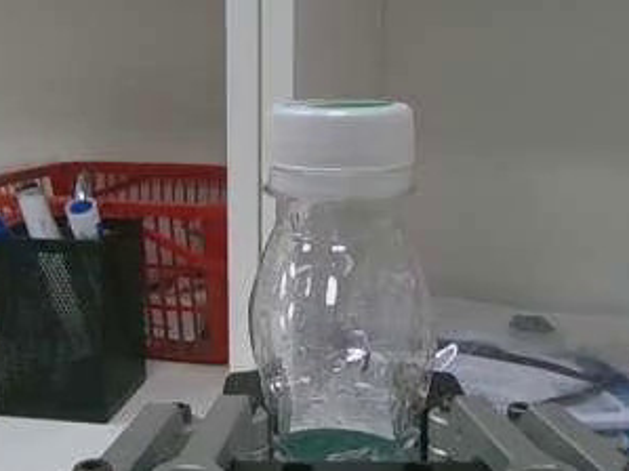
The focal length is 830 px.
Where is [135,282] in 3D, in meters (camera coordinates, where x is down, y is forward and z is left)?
(0.030, 0.524, 0.114)

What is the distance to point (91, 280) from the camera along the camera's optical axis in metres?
0.47

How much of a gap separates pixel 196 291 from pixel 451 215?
228 mm

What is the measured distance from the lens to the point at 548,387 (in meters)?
0.45

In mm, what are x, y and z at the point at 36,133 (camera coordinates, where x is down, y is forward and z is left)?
(-95, 758, 259)

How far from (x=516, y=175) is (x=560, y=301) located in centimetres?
10.6

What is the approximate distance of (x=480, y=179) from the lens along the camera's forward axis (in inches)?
25.91

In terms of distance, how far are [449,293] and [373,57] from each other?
203 millimetres

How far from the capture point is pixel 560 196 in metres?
0.64

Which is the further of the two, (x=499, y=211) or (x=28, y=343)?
(x=499, y=211)

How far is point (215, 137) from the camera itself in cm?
71.0

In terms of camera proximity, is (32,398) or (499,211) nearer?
(32,398)

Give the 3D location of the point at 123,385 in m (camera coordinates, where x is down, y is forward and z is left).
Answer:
(0.093, 0.509, 0.118)

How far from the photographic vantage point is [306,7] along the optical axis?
446 millimetres

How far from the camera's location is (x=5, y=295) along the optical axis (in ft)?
1.58

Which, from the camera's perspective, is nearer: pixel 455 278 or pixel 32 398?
pixel 32 398

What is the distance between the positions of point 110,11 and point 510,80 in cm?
34.9

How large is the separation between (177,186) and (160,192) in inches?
0.64

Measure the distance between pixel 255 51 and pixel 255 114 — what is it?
0.03 meters

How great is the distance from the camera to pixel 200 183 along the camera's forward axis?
2.337 feet

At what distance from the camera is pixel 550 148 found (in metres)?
0.64
